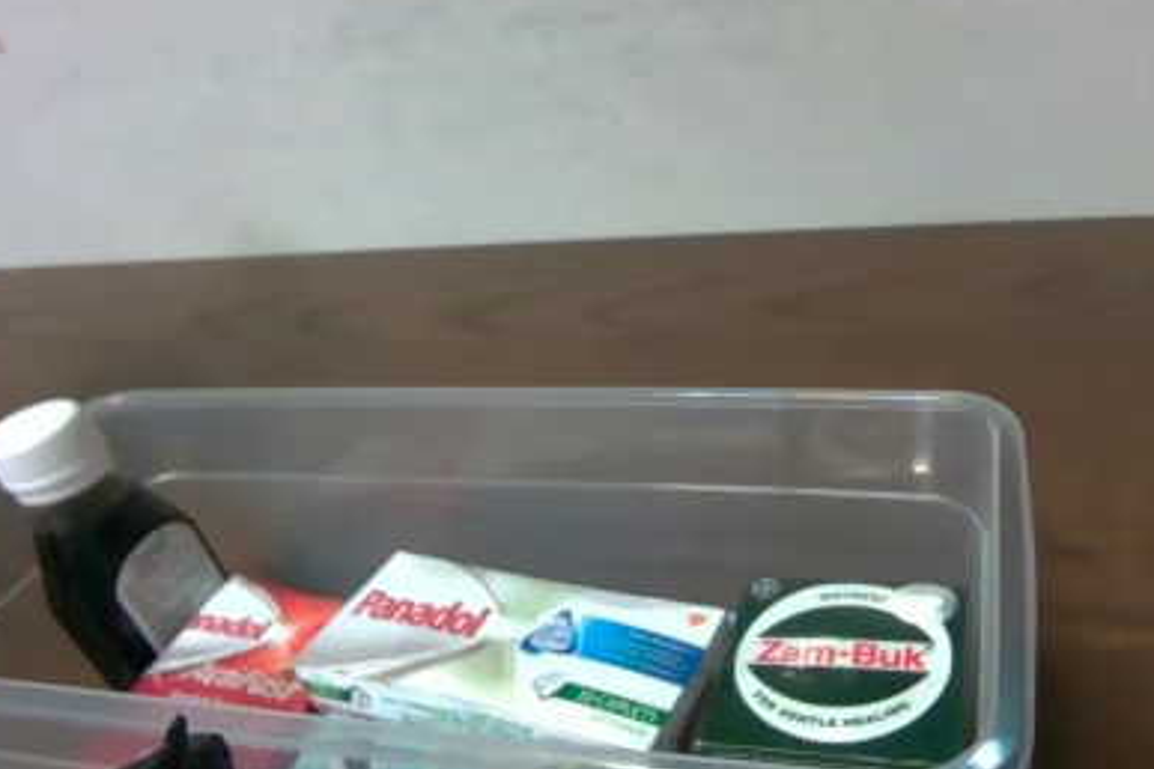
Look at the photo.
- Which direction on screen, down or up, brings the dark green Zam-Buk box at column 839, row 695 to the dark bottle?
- up
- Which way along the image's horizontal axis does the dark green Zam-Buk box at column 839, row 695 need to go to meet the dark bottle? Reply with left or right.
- left
